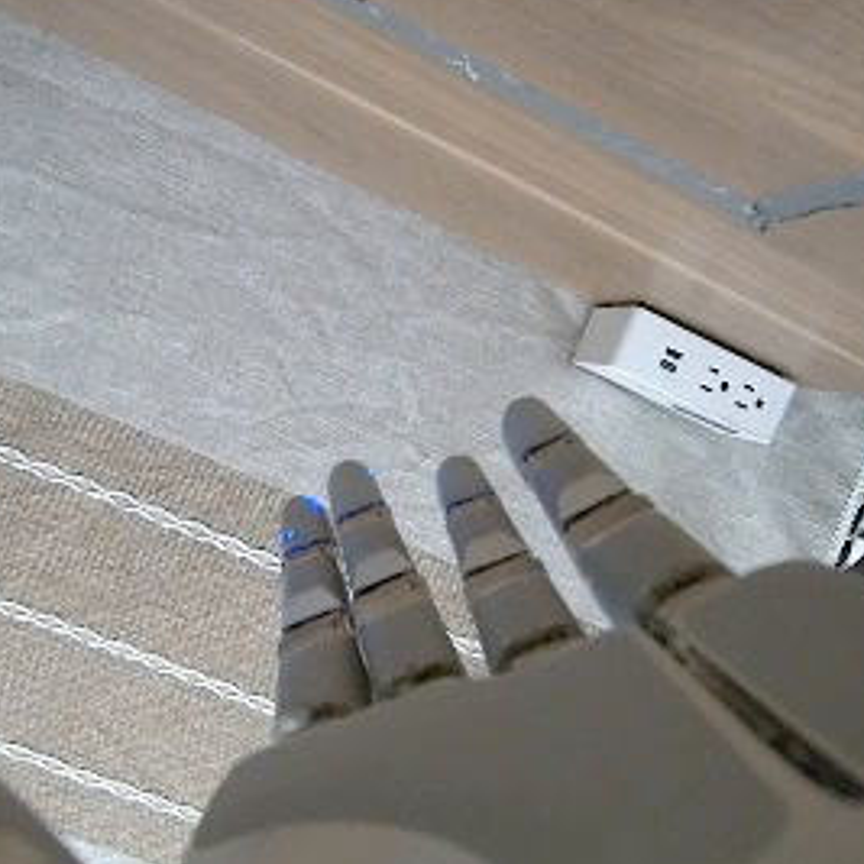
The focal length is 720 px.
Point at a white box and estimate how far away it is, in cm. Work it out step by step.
Position in the image: (690, 383)
Endpoints: (587, 327), (784, 416)
Apparent span = √((784 − 587)² + (416 − 327)²) = 216 px
Actual span ≈ 15.3 cm
Depth = focal length × actual span ÷ apparent span = 720 × 15.3 ÷ 216 = 51.0 cm
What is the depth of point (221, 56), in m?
0.397
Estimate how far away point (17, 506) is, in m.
0.561
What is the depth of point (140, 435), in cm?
56.0
